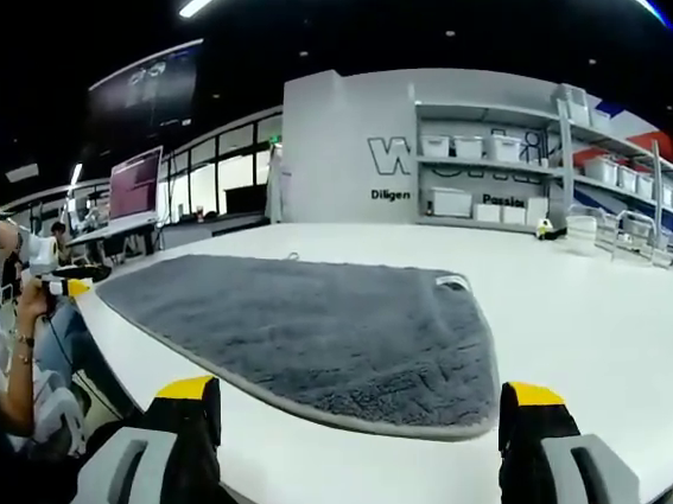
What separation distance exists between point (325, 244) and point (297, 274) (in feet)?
0.937

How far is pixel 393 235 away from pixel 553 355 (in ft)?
2.356

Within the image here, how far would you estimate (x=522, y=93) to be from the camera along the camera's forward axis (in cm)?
186.2

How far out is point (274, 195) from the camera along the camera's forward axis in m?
2.860

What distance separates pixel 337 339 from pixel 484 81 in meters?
3.254

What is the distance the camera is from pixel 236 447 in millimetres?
104

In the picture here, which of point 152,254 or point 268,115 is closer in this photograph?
point 152,254

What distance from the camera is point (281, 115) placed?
366.6 centimetres

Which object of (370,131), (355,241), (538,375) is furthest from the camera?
(370,131)

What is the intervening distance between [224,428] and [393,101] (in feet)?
10.406

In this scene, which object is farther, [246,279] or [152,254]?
[152,254]

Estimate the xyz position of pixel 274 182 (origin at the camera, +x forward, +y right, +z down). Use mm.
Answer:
(2850, -738, -836)

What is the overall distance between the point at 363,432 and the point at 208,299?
0.283 meters

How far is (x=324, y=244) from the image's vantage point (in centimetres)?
69.6

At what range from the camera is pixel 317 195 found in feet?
10.151

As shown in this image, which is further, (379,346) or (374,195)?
(374,195)

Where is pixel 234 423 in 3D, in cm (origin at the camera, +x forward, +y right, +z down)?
(12.3, -6.8, 10.8)

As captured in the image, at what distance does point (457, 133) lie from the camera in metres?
2.339

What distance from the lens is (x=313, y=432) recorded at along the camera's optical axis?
0.120m

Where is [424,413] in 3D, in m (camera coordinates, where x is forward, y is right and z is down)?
(0.121, 0.051, 0.096)

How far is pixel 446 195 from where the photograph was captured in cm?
218.5

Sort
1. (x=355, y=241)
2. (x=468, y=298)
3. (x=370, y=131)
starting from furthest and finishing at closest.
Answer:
(x=370, y=131), (x=355, y=241), (x=468, y=298)

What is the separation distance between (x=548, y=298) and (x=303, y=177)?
3075 mm
